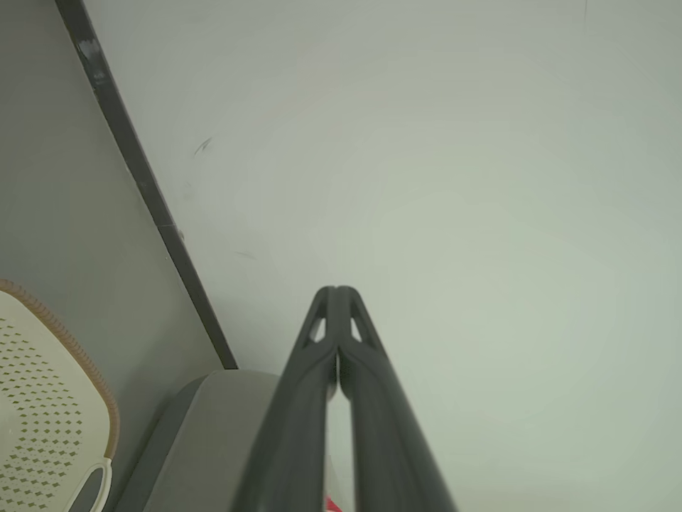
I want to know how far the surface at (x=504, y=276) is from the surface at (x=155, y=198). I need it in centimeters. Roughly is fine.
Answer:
83cm
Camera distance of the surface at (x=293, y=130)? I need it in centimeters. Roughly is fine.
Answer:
69cm
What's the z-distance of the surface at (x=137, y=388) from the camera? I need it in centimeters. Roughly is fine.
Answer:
76cm
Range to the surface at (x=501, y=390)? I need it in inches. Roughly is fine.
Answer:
40in
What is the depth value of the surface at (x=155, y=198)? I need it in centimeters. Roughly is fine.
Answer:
79cm
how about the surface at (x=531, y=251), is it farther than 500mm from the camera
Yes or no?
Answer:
yes
